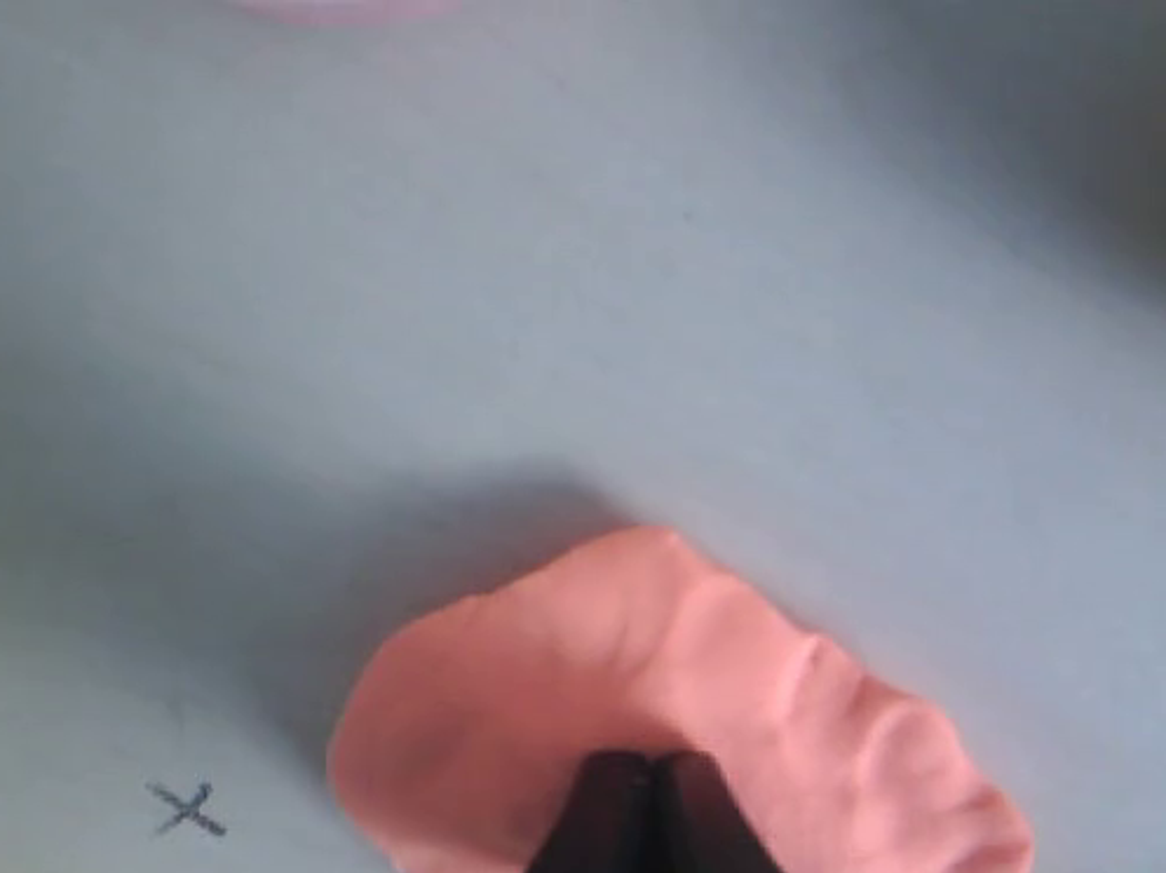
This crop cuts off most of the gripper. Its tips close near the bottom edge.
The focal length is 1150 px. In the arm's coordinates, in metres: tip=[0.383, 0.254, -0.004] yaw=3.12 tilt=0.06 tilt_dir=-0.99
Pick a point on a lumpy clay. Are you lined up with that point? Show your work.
Lumpy clay: pixel (836, 752)
Spot straight below the gripper: (658, 744)
Gap right in the image ~ 0.020 m
Gap up in the image ~ 0.005 m
Image right, in the arm's axes = (cos(yaw), sin(yaw)) = (cos(3.12), sin(3.12)) = (-1.000, 0.022)
Image up, in the arm's axes = (-sin(yaw), cos(yaw)) = (-0.022, -1.000)
Move = gap right * image right + gap up * image up = 0.020 * (-1.000, 0.022) + 0.005 * (-0.022, -1.000) = (-0.020, -0.005) m
Goal = tip + move = (0.383, 0.254) + (-0.020, -0.005) = (0.363, 0.249) m
Distance to move = sqrt((-0.020)**2 + (-0.005)**2) = 0.021 m
Lined up (within 0.02 m)? 0.021 >= 0.02, so no
